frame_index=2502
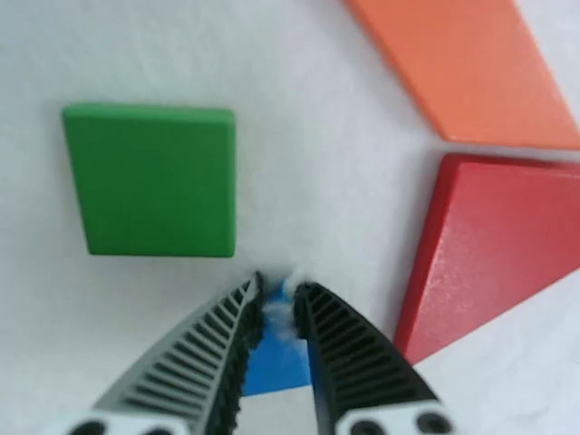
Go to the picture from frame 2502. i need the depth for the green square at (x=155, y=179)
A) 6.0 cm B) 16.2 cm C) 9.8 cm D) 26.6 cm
C
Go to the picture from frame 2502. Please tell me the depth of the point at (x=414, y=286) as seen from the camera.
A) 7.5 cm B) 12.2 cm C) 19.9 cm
B
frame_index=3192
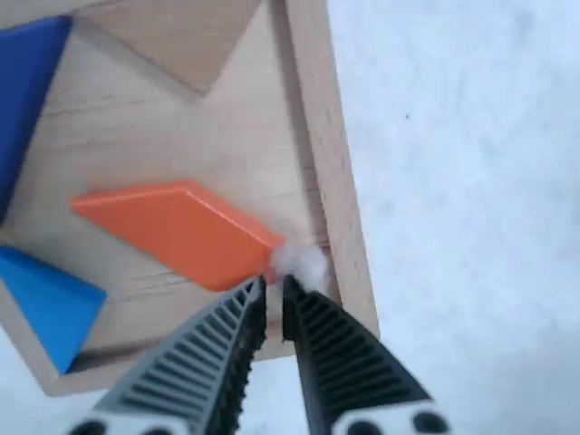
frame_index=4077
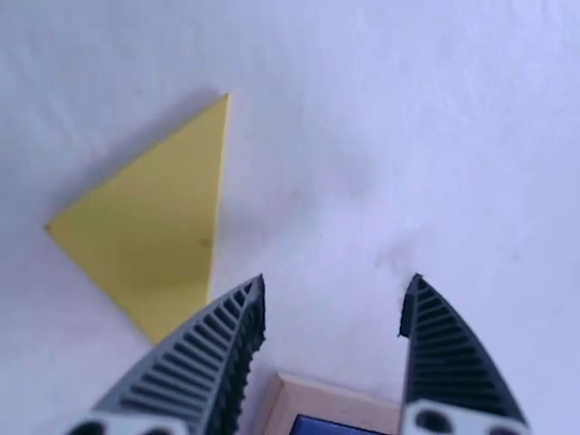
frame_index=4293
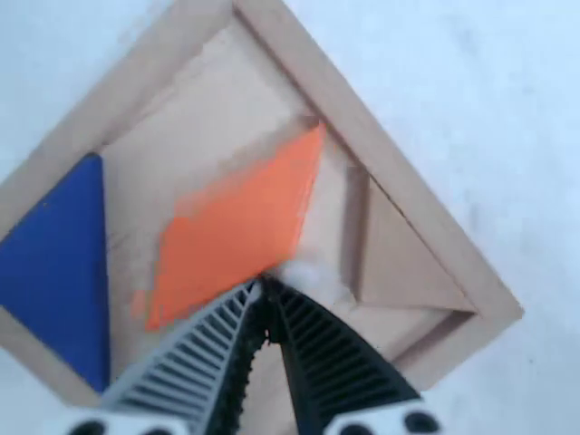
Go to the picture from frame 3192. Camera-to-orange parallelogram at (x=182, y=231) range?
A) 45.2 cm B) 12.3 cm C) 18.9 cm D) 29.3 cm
B
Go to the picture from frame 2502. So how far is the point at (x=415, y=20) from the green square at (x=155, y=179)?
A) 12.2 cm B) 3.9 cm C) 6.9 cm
C
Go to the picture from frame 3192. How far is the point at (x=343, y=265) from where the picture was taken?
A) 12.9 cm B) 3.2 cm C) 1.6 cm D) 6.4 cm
A
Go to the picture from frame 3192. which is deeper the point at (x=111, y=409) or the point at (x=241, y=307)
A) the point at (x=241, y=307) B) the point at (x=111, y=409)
A
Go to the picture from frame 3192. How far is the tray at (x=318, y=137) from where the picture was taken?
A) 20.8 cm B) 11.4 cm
B
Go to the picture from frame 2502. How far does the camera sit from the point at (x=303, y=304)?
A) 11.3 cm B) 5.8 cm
A
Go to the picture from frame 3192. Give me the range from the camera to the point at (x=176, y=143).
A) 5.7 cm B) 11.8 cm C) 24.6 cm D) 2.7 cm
B
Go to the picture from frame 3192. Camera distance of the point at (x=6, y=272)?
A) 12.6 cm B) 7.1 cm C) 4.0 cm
A
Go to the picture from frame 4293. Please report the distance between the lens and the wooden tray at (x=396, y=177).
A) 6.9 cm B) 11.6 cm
B
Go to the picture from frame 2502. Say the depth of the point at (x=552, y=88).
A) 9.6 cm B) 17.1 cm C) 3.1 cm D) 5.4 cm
A
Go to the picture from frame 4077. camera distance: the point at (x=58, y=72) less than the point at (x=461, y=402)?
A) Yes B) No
B
